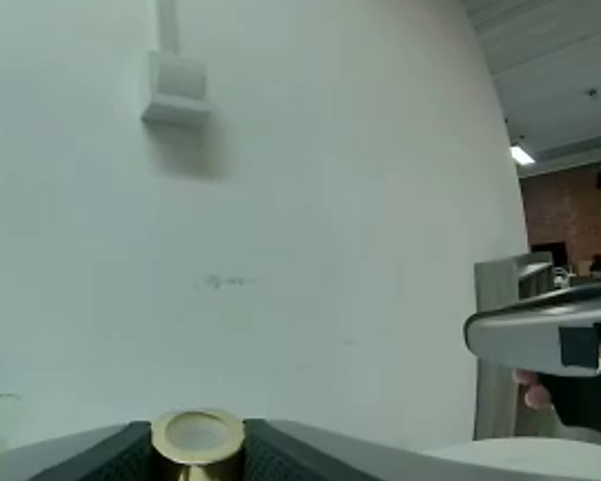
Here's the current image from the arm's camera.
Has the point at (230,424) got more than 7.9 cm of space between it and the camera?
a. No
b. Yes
b. Yes
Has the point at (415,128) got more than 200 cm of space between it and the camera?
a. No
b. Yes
a. No
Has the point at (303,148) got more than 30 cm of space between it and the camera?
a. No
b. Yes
b. Yes
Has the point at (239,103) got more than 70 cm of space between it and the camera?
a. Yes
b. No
b. No
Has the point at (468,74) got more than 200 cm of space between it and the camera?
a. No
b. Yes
a. No
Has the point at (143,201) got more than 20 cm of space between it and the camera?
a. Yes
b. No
a. Yes
